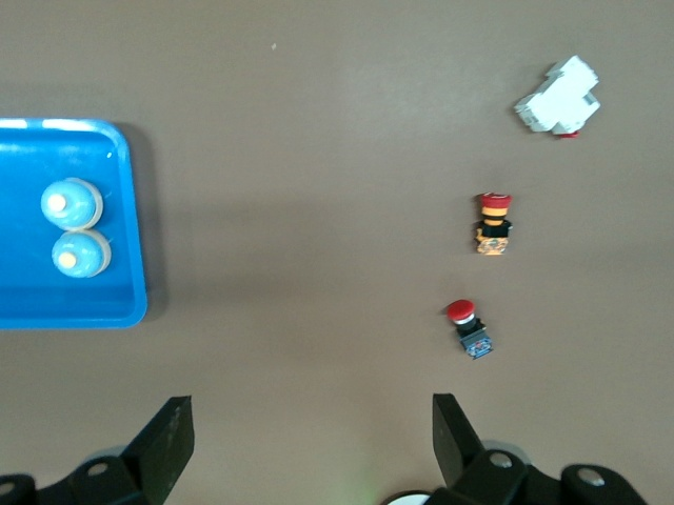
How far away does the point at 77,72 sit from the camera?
484 mm

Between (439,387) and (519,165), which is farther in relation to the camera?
(439,387)

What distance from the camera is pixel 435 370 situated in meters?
0.597

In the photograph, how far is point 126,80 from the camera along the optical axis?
1.600 feet

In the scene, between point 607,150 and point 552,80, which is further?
point 607,150

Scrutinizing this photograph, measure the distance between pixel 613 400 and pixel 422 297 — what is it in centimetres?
34.7

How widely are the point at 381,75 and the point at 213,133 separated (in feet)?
0.718

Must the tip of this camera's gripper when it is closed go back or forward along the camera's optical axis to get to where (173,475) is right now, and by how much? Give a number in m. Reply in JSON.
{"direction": "back", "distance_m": 0.032}

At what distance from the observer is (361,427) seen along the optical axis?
61.9cm

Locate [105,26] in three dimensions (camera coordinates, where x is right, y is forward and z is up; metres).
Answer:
(-0.274, 0.472, 0.267)

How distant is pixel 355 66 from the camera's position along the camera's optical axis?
1.605 feet

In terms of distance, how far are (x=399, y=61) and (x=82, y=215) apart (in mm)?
426

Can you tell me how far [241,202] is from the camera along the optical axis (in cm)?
52.8

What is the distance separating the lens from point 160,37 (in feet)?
1.563

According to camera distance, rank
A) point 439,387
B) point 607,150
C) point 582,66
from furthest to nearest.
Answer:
1. point 439,387
2. point 607,150
3. point 582,66

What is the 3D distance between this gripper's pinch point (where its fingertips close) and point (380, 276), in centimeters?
40.0

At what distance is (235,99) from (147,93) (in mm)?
106

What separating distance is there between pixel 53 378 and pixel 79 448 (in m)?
0.124

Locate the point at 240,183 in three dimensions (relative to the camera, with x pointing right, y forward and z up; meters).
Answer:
(-0.127, 0.522, 0.091)

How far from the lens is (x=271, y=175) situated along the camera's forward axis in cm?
52.0

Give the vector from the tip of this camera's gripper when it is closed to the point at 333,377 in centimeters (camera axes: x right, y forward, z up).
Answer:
(0.2, 43.2, -12.0)

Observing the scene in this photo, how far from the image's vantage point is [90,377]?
0.588 metres

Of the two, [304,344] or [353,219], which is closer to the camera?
[353,219]

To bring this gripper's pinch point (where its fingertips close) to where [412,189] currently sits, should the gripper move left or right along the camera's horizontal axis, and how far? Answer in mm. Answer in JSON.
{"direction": "right", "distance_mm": 105}

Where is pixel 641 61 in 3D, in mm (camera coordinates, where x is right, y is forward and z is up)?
(369, 494, 236)

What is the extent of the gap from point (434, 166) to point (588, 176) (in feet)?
0.669

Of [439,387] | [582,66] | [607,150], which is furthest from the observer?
[439,387]
